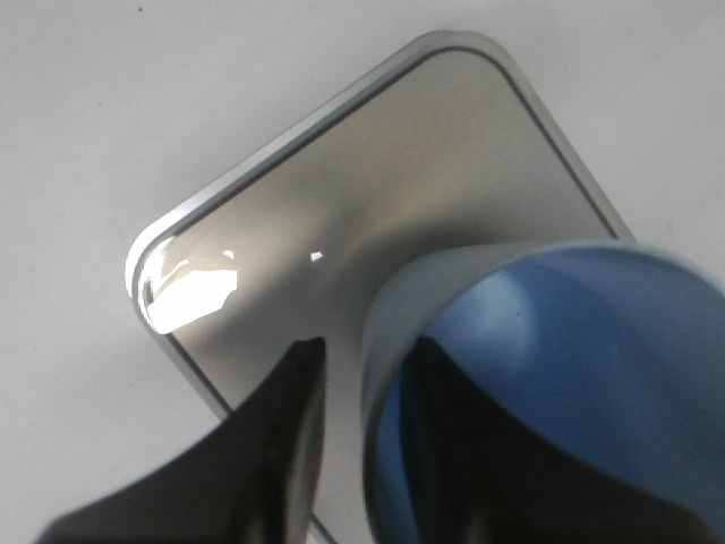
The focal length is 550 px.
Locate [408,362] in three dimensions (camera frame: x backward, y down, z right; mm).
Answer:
(-114, 24, 9)

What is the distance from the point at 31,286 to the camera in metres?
0.195

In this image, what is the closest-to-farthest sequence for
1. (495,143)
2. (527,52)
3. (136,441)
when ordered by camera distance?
(495,143) < (136,441) < (527,52)

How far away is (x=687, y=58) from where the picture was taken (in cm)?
23.2

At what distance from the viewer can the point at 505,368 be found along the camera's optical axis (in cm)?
18.9

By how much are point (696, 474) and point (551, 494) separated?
9.4 cm

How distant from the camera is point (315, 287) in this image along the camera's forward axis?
172 millimetres

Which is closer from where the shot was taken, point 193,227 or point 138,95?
point 193,227

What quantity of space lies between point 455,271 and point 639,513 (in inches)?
3.57

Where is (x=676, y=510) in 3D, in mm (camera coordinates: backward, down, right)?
(-64, 30, 36)

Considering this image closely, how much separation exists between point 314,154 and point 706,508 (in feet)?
0.446

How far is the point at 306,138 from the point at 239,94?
0.155 feet

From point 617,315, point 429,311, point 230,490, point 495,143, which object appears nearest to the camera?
point 230,490

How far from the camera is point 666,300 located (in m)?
0.143

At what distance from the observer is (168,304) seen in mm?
167

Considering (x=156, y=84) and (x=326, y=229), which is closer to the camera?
(x=326, y=229)

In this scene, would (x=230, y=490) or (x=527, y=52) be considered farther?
(x=527, y=52)

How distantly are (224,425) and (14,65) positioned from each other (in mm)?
173

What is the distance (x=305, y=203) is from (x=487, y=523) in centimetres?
12.2

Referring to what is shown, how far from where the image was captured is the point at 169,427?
0.203 metres

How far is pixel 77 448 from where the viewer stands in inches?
7.79

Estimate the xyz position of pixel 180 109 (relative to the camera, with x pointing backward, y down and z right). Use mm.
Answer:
(-200, -49, -66)

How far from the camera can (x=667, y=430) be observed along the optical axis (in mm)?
143
